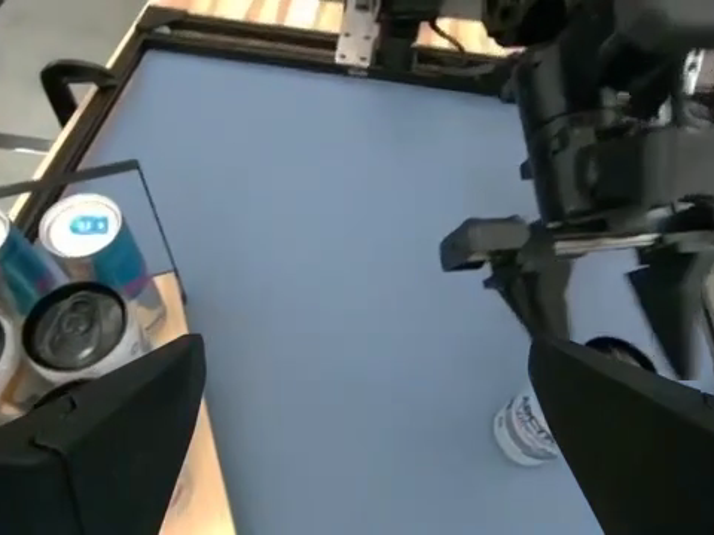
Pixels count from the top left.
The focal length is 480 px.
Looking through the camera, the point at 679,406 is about 2.9 inches away.
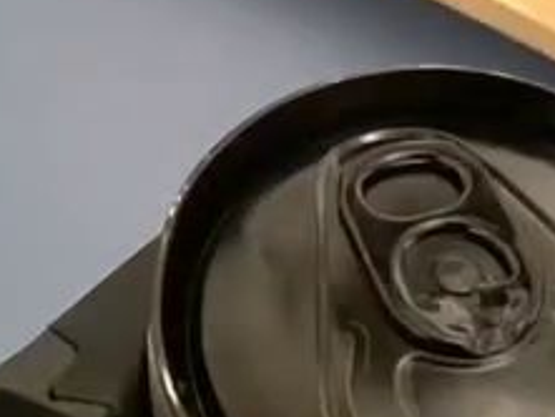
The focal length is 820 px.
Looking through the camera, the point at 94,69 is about 10.3 inches away.
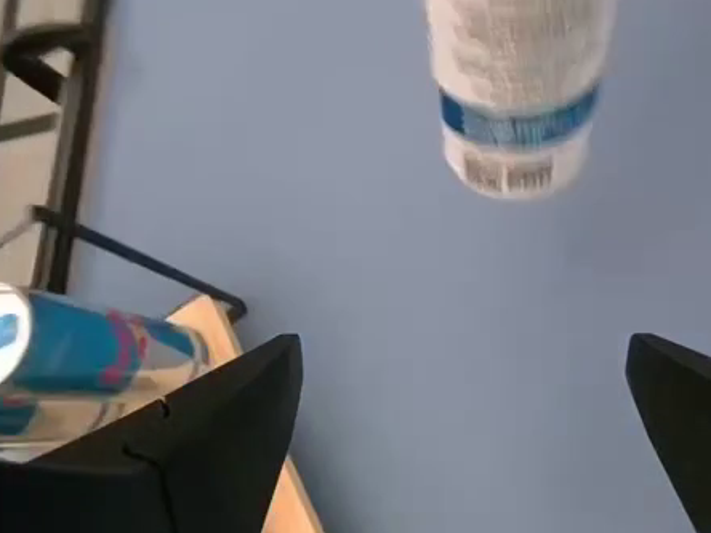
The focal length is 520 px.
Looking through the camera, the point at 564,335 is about 13.8 inches away.
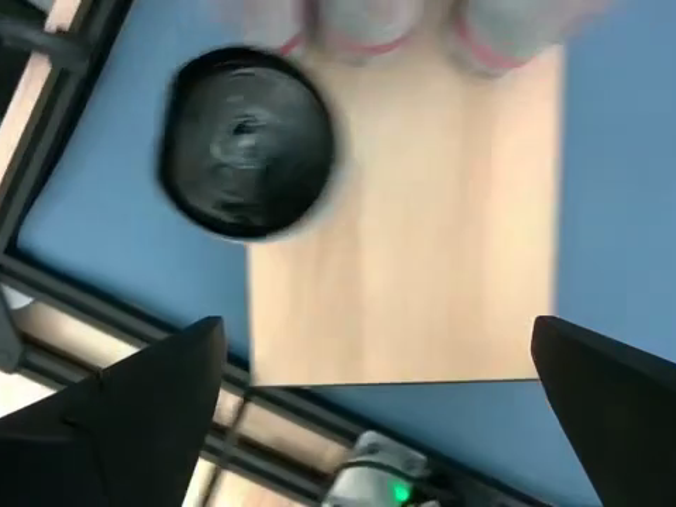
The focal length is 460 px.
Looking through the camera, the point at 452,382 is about 12.1 inches away.
